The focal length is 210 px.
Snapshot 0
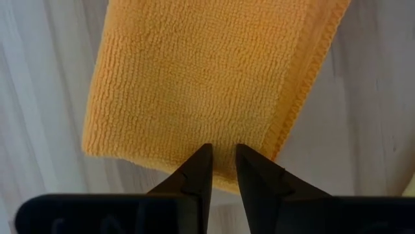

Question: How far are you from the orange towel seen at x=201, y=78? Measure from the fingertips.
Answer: 4.2 centimetres.

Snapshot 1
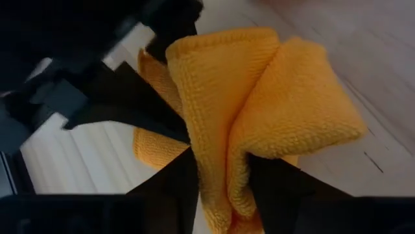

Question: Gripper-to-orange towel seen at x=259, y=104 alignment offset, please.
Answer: Right: 1.2 centimetres, up: 2.9 centimetres.

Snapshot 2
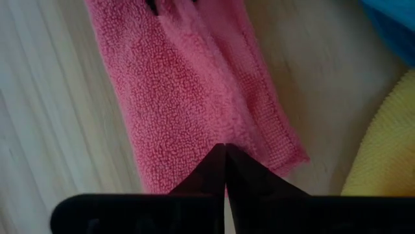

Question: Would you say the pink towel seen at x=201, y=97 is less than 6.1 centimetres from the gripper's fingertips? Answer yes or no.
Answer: Yes.

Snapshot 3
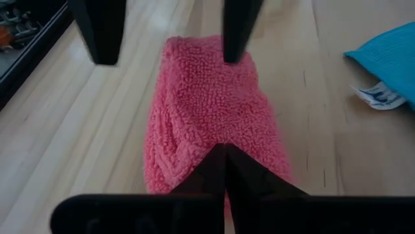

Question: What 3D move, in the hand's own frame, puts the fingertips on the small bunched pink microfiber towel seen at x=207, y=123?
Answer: Left: 1.1 centimetres, up: 1.2 centimetres, forward: 1.3 centimetres.

